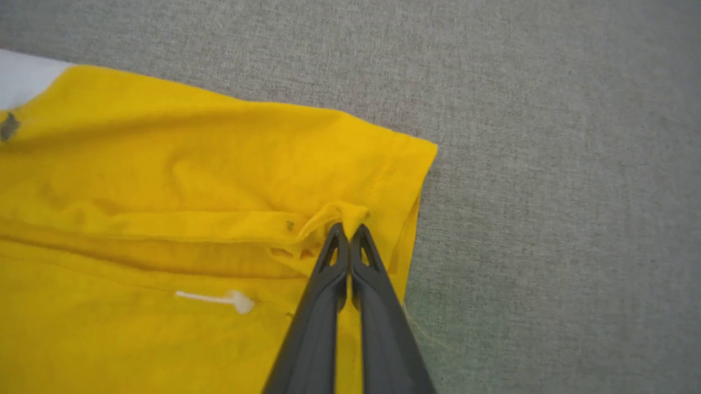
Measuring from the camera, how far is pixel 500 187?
127mm

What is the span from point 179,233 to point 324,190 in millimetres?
58

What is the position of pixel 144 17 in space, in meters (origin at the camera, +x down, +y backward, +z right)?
(-0.089, -0.129, -0.102)

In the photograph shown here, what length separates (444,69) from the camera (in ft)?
0.456

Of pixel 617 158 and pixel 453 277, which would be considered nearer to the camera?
pixel 453 277

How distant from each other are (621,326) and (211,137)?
8.19 inches

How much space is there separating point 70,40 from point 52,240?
0.098 meters

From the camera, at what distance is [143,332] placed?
0.101 metres

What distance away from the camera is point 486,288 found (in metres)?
0.119

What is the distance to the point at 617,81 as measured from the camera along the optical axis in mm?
155

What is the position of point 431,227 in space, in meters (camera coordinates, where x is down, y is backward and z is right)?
(0.014, -0.121, 0.037)

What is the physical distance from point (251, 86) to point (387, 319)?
11.6 centimetres

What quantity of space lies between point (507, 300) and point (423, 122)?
90mm

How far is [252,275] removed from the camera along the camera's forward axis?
0.110m

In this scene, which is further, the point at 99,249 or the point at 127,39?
the point at 127,39

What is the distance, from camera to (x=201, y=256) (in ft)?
0.356

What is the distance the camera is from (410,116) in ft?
0.426

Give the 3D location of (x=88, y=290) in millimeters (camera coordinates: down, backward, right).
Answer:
(37, -101, -102)

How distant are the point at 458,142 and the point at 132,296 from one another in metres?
0.155

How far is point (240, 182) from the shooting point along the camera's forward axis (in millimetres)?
111
